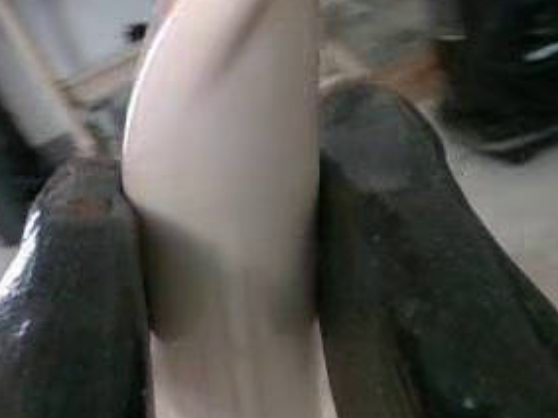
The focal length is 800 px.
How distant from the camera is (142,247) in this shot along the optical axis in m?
0.084

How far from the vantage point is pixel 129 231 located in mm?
77

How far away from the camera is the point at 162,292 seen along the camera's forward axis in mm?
89

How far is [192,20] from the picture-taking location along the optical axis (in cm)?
7.0

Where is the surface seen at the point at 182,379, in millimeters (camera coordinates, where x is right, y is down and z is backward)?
(-12, 21, -100)

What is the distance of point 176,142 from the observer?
0.251 feet

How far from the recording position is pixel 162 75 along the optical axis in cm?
7.3

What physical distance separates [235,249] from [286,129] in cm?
1.4

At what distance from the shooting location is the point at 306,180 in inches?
3.09

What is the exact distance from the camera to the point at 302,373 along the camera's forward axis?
94mm

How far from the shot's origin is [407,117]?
0.089 metres

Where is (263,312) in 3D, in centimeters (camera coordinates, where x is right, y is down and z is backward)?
(-0.2, 1.1, -8.6)

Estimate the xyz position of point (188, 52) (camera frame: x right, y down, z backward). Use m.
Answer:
(-0.008, -0.014, -0.071)
